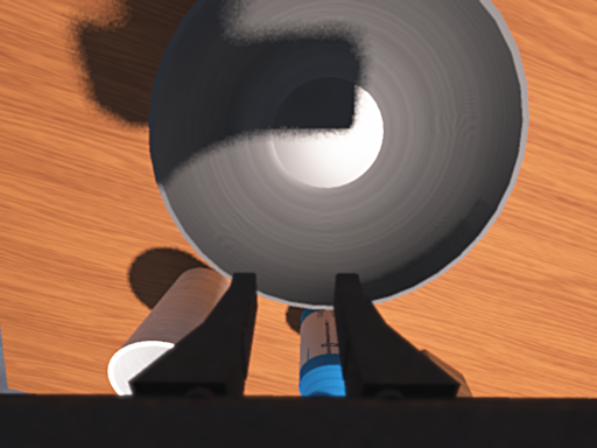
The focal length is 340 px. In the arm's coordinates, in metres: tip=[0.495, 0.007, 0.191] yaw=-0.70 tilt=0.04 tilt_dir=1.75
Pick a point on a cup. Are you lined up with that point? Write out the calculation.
Cup: at (167, 323)
Spot straight below the gripper: (303, 158)
Gap right in the image: about -0.090 m
Gap up in the image: about -0.094 m
Image right, in the arm's axes = (cos(yaw), sin(yaw)) = (cos(-0.70), sin(-0.70)) = (0.765, -0.644)
Image up, in the arm's axes = (-sin(yaw), cos(yaw)) = (0.644, 0.765)
Move = gap right * image right + gap up * image up = -0.090 * (0.765, -0.644) + (-0.094) * (0.644, 0.765) = (-0.129, -0.014) m
Target = tip + move = (0.495, 0.007) + (-0.129, -0.014) = (0.366, -0.007) m
Distance to move = sqrt((-0.129)^2 + (-0.014)^2) = 0.130 m
Lined up (within 0.02 m)? 0.130 >= 0.02, so no
